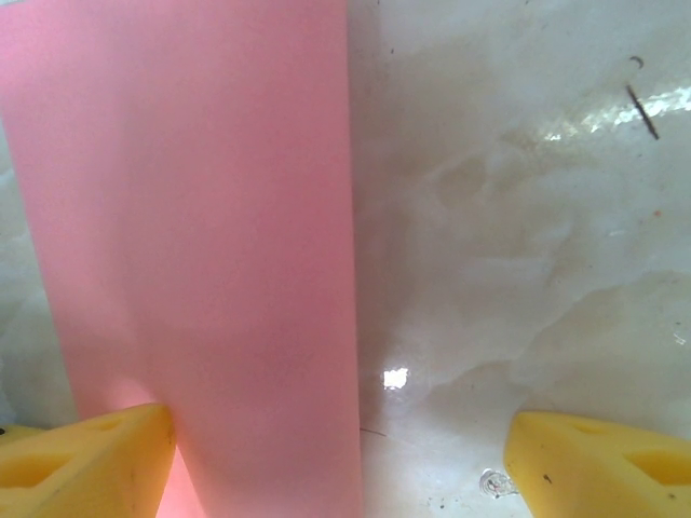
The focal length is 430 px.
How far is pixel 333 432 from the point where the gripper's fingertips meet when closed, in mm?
5

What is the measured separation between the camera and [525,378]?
85 mm

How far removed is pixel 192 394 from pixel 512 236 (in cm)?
7.9

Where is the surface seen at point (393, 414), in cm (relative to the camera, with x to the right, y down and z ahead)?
(1.1, 3.4, 9.4)

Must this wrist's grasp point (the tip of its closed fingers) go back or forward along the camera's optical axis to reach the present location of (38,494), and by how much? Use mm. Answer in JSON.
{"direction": "back", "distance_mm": 36}

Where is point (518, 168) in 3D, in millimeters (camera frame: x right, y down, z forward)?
(30, -17, 74)

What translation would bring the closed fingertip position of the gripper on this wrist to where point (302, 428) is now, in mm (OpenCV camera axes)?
(-10, 2, 2)

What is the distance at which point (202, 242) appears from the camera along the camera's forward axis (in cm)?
8.7

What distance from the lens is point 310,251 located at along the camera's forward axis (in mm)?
84

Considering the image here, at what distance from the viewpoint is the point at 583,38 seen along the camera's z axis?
0.066m

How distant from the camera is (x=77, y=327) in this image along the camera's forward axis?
0.345 feet

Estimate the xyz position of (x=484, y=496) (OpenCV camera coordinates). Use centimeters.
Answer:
(3.1, 5.3, 9.6)

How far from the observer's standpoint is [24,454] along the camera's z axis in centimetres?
7.0

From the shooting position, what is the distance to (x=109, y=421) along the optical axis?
0.081m

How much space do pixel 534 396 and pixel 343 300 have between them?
44 mm

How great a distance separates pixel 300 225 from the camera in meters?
0.082

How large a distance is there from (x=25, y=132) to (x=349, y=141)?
0.071m

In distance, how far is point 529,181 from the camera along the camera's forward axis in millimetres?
74

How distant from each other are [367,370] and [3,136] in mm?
96

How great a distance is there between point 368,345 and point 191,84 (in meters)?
0.062

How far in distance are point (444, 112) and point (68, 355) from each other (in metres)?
0.108

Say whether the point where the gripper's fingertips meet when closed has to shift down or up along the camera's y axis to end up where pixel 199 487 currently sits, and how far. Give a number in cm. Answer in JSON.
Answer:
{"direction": "down", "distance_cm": 2.3}
